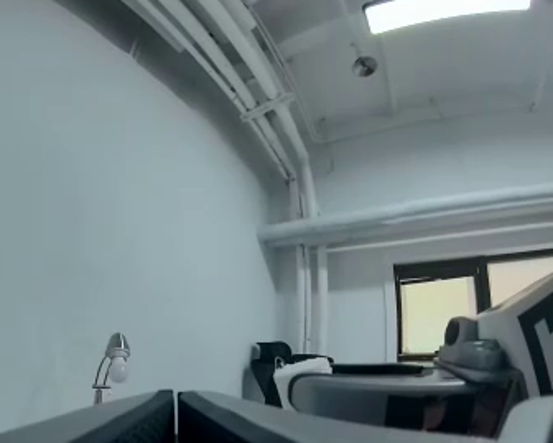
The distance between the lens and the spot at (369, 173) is 300 cm.
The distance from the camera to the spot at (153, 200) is 121 cm.
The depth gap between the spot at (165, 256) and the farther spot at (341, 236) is 136 cm.
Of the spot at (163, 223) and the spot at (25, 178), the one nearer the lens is the spot at (25, 178).
